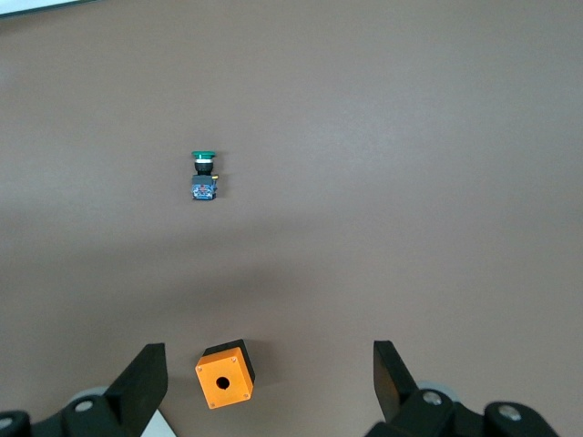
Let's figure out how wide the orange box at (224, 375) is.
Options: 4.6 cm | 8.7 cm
8.7 cm
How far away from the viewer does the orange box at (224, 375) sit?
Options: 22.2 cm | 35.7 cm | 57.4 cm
57.4 cm
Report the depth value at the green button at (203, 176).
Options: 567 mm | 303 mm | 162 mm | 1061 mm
567 mm
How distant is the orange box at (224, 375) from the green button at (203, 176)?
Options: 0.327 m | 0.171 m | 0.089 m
0.327 m
